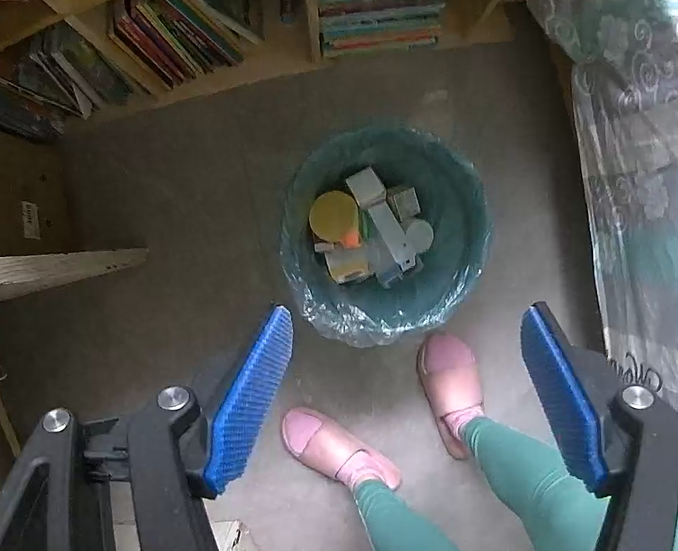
depth to the surface at [650, 341] = 52.5 cm
lens-to-surface at [177, 335] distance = 75.8 cm
the yellow disc at [332, 213] z distance from camera = 64.1 cm
depth to the surface at [507, 174] = 75.7 cm
camera-to-bin at [461, 207] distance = 53.6 cm
